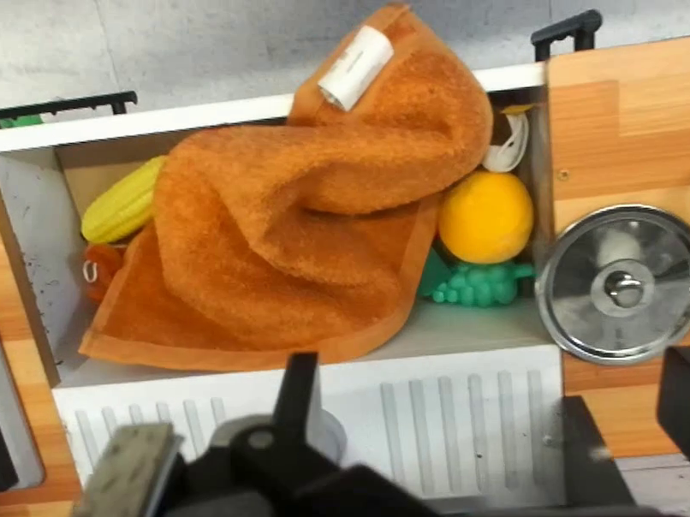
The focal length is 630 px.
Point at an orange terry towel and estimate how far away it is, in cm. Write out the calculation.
Position in the image: (275, 264)
Opposite edges: (176, 147), (423, 265)
Span in pixels = sqrt((423 - 176)**2 + (265 - 147)**2) = 274 px
True span ~ 16.5 cm
Depth = focal length * true span / span in pixels = 630 * 16.5 / 274 = 37.9 cm
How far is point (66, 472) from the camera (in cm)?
40.3
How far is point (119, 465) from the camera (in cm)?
10.1
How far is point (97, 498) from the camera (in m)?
0.093
